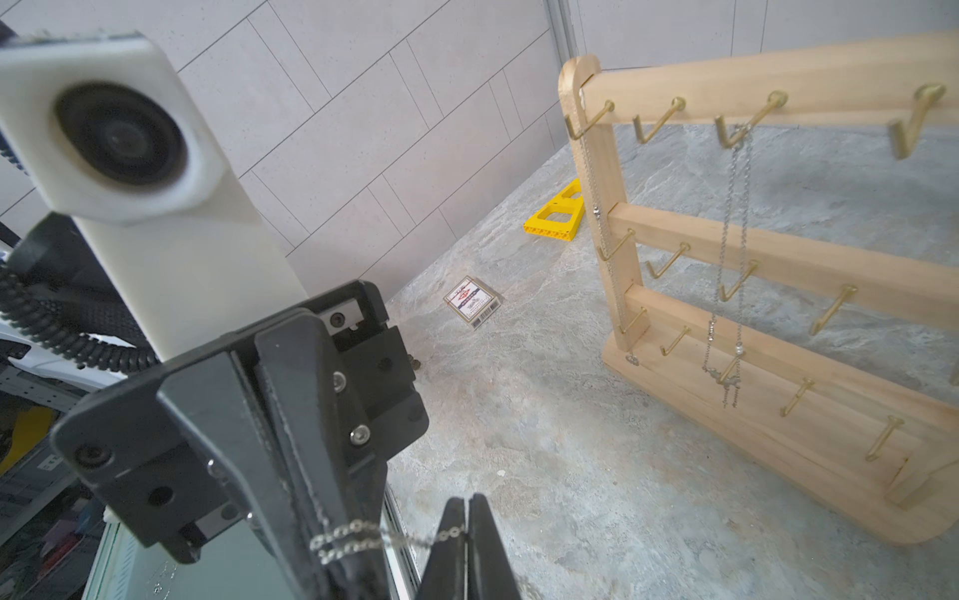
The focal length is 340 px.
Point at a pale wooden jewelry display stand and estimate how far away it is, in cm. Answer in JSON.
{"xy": [857, 438], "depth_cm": 25.4}
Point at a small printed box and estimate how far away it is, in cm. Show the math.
Location: (474, 301)
Endpoints: (458, 314), (486, 286)
Size in the image = √((486 − 458)² + (314 − 286)²) = 40 px
Physical size ≈ 6.2 cm
Depth = focal length × physical size ÷ size in the image = 340 × 6.2 ÷ 40 = 52.7 cm
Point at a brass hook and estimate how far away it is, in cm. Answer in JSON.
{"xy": [777, 98], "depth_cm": 13.6}
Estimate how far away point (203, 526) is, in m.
0.13
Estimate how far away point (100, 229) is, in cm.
9.5
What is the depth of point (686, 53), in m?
0.54
